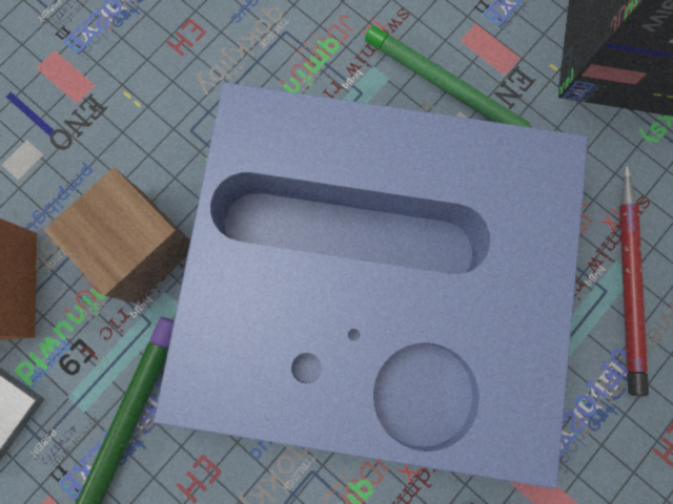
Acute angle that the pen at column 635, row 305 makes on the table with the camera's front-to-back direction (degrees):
2
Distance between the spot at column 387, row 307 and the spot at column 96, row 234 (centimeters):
13.2
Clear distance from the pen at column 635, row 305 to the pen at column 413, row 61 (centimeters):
4.3
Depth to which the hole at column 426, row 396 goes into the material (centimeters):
1.4
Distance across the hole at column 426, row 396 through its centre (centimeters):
4.5
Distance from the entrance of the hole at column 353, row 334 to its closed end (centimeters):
0.7
